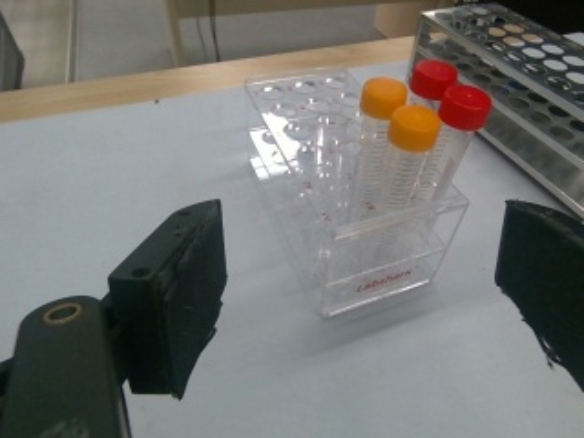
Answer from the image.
Q: What's the additional depth of the spot at x=561, y=170 compared with the spot at x=473, y=333?
[a] 11 cm
[b] 6 cm
A: [b] 6 cm
Q: What's the additional depth of the spot at x=385, y=30 compared with the spot at x=325, y=188?
[a] 199 cm
[b] 121 cm
A: [a] 199 cm
Q: What's the additional depth of the spot at x=511, y=333 compared with the spot at x=440, y=145?
[a] 5 cm
[b] 12 cm
[c] 8 cm
[d] 3 cm
A: [a] 5 cm
Q: Compute the norm of the vector from the spot at x=325, y=188 to the spot at x=511, y=333.
[a] 7 cm
[b] 14 cm
A: [b] 14 cm
Q: What depth would a depth sensor at the camera report for the spot at x=336, y=336?
[a] 71 cm
[b] 13 cm
[c] 40 cm
[d] 22 cm
A: [d] 22 cm
